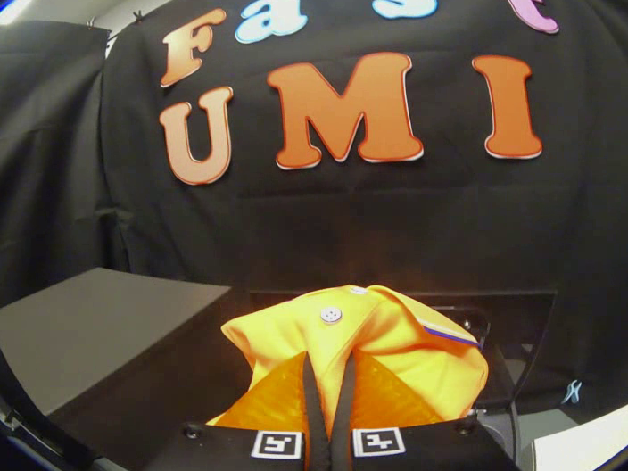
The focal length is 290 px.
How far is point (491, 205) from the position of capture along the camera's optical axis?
23.88 inches

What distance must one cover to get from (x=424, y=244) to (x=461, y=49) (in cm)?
59.0

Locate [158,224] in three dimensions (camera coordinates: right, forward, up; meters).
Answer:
(-0.576, 0.973, 0.047)

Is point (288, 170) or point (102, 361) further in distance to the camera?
point (288, 170)

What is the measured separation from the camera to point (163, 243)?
3.252 ft

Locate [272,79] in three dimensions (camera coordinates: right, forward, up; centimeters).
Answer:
(-11.4, 66.5, 47.0)

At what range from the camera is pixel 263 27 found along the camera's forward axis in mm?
653

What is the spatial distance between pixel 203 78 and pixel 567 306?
1388mm

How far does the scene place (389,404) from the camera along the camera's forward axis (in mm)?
86

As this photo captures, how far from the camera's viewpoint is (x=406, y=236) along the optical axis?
27.18 inches

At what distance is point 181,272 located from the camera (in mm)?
1009

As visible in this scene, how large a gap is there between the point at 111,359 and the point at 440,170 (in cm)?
71.1

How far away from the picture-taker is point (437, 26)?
0.51 meters

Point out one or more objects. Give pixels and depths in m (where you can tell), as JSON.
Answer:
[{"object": "grey panel", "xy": [98, 329], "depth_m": 0.266}, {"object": "shirt", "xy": [366, 348]}]

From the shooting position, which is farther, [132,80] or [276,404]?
[132,80]

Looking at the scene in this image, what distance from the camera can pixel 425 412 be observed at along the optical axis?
7.7cm

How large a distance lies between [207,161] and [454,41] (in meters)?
0.79

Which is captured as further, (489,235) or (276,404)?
(489,235)
